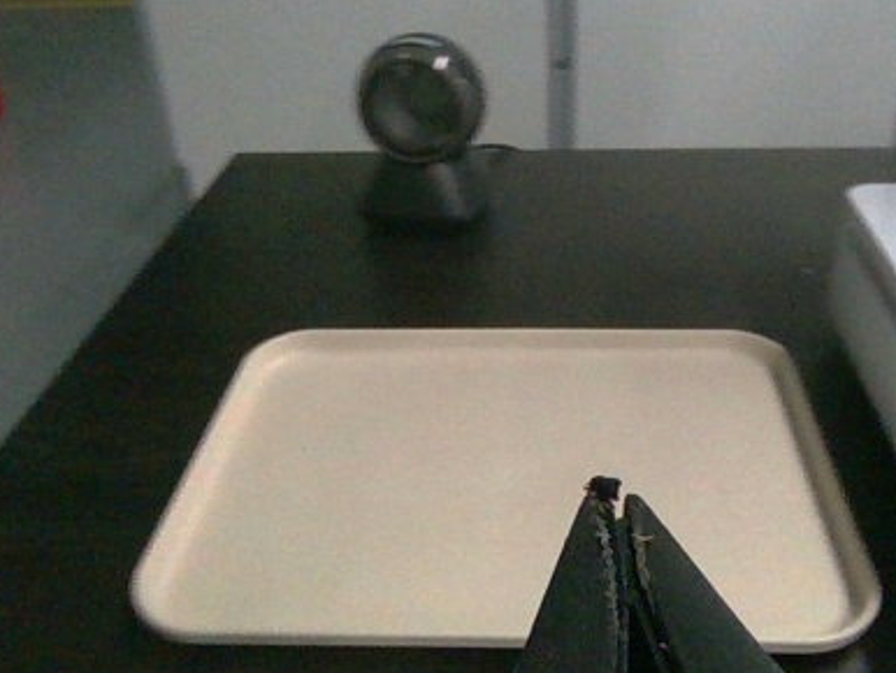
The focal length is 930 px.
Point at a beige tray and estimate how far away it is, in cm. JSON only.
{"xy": [381, 483], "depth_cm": 44.8}
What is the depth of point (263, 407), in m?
0.503
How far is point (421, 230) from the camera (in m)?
0.678
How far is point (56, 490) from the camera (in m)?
0.449
